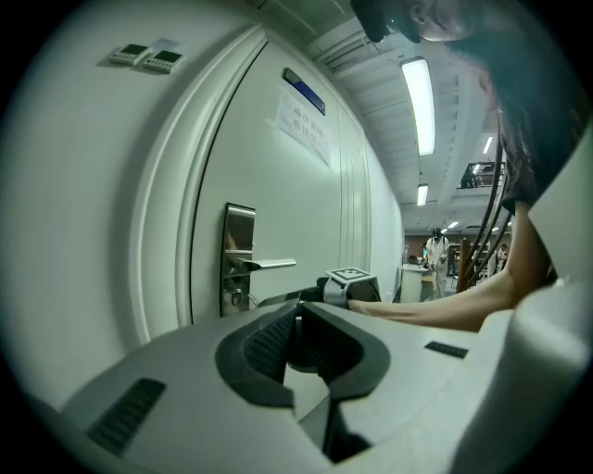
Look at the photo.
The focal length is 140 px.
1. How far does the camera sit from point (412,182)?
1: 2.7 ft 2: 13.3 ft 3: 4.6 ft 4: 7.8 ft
4
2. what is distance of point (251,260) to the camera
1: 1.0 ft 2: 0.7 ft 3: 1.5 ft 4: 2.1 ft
1
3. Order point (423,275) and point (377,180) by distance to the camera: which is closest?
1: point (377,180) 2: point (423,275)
1
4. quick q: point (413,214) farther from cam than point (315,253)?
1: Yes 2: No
1
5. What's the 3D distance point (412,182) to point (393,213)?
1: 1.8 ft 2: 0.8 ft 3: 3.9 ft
3
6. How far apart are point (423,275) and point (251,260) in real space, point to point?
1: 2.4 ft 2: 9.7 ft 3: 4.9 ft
2
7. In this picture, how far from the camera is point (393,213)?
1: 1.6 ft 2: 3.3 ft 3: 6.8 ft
3
